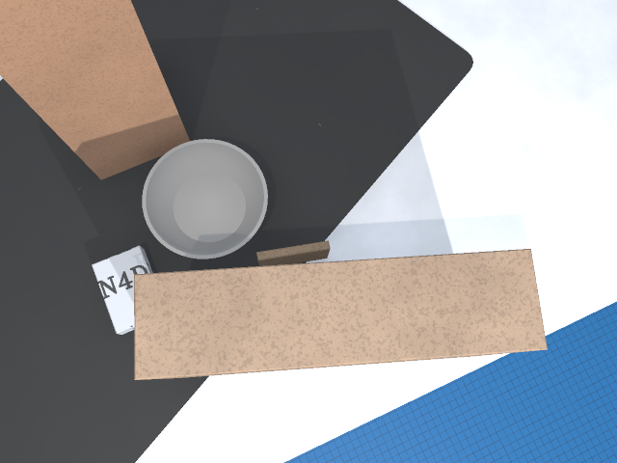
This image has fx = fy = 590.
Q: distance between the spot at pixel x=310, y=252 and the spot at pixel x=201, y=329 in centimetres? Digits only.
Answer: 14.0
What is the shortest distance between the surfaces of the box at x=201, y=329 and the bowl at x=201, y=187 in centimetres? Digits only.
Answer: 2.8
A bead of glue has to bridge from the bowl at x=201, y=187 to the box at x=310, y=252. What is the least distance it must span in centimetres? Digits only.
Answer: 1.2
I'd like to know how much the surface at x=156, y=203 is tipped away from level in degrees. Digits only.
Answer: 58
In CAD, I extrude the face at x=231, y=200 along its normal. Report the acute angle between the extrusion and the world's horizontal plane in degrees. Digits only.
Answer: 90
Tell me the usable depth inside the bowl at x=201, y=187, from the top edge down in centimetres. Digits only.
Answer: 2.7
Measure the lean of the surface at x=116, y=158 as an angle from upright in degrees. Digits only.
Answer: 0
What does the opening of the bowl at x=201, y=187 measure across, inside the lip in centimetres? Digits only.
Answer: 9.4
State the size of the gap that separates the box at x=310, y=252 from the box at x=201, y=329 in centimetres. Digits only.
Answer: 2.3
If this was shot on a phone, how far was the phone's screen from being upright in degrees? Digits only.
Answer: 76
